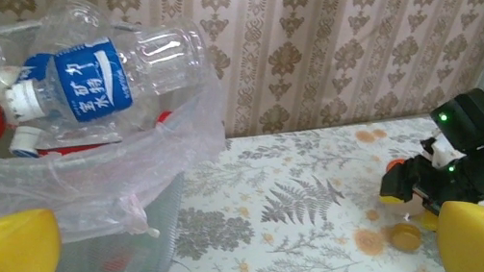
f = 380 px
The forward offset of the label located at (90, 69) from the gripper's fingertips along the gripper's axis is 196 mm.
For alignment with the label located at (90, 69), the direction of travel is left.
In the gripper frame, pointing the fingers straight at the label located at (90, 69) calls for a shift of 116 mm to the left and 42 mm down.
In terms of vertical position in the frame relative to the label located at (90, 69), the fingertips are further down.
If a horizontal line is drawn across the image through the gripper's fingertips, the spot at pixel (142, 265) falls below it.
